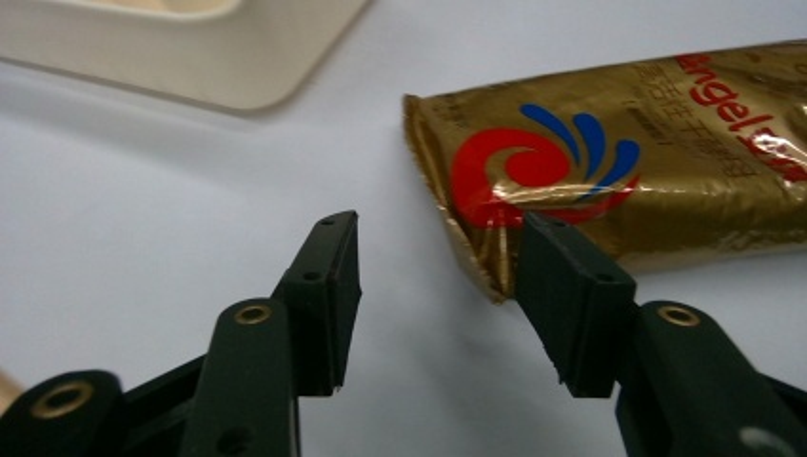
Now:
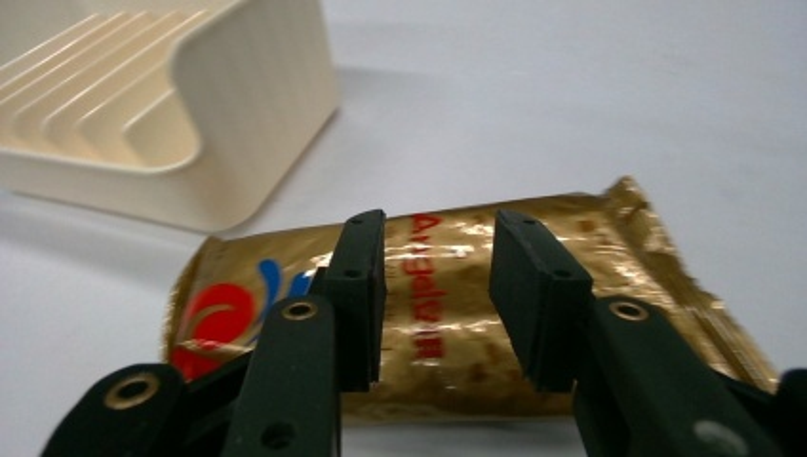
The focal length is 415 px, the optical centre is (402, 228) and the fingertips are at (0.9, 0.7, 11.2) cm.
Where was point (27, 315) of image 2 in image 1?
[33, 188]
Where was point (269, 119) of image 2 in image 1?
out of view
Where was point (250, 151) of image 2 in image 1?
[294, 14]
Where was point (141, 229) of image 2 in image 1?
[159, 106]
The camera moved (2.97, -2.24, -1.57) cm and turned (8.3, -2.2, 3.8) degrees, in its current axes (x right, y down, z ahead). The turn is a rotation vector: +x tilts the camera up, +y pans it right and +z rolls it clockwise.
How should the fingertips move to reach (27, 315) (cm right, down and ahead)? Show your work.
In image 1: (33, 188)
Lens distortion: small
Without the rotation = (33, 188) rotated by (-8.3, 2.2, -3.8) degrees = (61, 272)
Shift in y = 272 - 315 = -43 px
Pixels from centre = 272 - 228 = 44 px
Depth = (focal length * move down - pixels from centre * move ahead) / shift = (415 * (-2.24) - 44 * (-1.57)) / (-43) = (-929.6 - (-69.08)) / (-43) = -860.52 / (-43) = 20.0 cm
Right of the camera ≈ -18.3 cm
Down from the camera ≈ 4.2 cm
From the fingertips = (right, down, depth) - fingertips = (-18.3, 4.2, 20.0) - (0.9, 0.7, 11.2) = (-19.2, 3.5, 8.8) cm
Between the fingers? no
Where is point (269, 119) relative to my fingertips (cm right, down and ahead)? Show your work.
In image 1: out of view, so can't triangulate
Depth ≈ 20.1 cm
Right of the camera = (x - centre x) * depth / focal length = (269 - 402) * 20.1 / 415 = -6.4 cm
Down from the camera = (y - centre y) * depth / focal length = (119 - 228) * 20.1 / 415 = -5.3 cm
From the fingertips = (right, down, depth) - fingertips = (-6.4, -5.3, 20.1) - (0.9, 0.7, 11.2) = (-7.3, -6.0, 8.9) cm
Between the fingers? no
